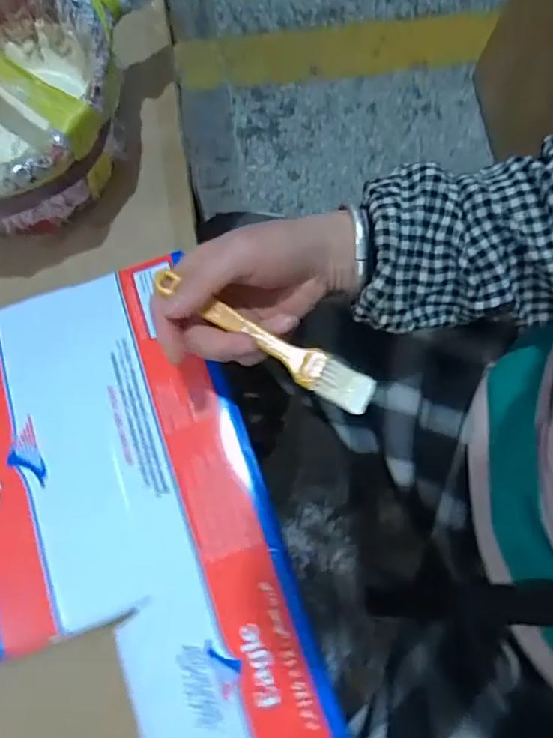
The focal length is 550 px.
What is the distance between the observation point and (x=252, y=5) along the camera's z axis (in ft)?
4.737

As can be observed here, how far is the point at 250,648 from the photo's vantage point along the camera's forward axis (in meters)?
0.347

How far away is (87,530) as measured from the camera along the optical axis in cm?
37.0

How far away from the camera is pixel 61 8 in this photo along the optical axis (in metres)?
0.396

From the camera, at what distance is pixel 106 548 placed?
366 millimetres

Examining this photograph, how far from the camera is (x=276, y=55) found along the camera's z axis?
1.438 metres

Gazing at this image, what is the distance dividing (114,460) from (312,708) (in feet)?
0.646

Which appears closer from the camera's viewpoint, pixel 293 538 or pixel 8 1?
pixel 8 1

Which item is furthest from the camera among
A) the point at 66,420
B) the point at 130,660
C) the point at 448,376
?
the point at 448,376

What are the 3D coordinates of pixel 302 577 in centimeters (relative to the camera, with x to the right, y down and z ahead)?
(5.0, 41.0, 110.4)

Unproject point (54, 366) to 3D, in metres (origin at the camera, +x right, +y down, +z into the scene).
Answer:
(-0.163, -0.003, 0.397)

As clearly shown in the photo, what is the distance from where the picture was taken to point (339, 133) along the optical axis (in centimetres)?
132.0

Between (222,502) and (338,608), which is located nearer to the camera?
(222,502)

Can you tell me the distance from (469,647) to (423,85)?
1.366 meters

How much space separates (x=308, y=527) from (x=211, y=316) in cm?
86.6

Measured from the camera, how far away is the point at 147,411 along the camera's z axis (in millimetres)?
384

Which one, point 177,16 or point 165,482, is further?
point 177,16

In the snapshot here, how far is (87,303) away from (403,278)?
235 mm

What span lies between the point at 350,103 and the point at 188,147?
1.372 feet

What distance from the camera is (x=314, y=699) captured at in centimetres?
33.6

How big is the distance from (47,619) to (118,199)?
1.042 feet

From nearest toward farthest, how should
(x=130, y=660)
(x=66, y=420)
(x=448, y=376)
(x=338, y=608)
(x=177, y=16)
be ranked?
(x=130, y=660)
(x=66, y=420)
(x=448, y=376)
(x=338, y=608)
(x=177, y=16)

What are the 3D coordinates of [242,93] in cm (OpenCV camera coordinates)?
(-8.6, -68.9, 132.5)
